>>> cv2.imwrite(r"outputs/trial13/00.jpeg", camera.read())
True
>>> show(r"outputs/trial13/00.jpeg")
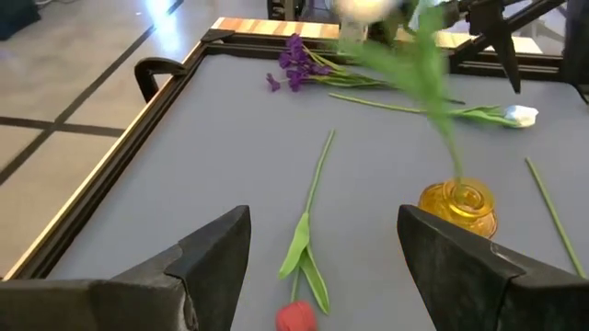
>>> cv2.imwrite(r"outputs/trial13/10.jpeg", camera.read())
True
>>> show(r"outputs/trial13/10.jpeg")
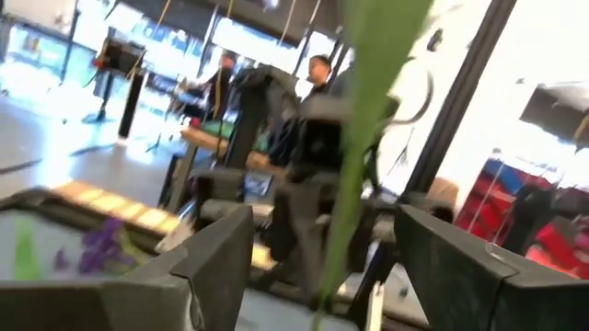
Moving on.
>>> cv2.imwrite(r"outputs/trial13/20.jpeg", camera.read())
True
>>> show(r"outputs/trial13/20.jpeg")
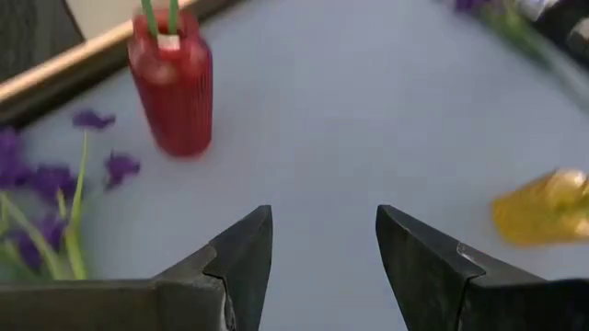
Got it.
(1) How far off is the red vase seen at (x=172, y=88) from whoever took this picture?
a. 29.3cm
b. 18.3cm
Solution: b
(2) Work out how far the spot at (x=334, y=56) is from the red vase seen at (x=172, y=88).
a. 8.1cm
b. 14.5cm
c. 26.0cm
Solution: c
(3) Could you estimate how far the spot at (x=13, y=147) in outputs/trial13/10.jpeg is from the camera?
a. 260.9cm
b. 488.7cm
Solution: a
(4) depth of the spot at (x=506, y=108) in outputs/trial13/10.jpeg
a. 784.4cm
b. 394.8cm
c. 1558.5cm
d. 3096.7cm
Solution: b
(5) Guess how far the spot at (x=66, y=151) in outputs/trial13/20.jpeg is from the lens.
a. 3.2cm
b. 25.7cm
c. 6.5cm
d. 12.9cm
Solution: b
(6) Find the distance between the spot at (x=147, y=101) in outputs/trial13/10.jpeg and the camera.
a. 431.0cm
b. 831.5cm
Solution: a
